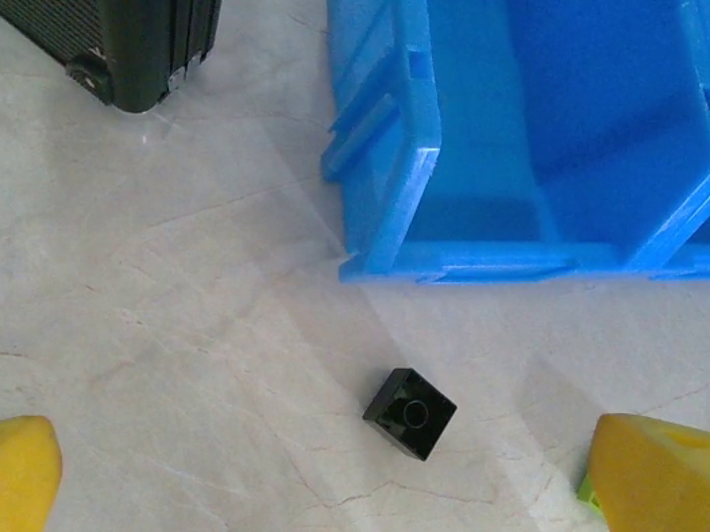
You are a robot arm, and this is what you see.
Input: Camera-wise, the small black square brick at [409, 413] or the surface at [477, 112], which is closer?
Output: the small black square brick at [409, 413]
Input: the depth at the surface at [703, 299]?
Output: 0.372m
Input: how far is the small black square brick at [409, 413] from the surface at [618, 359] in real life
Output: 0.156m
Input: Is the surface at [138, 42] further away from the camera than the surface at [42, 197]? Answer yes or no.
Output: no
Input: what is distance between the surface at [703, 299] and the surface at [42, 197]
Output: 0.408m
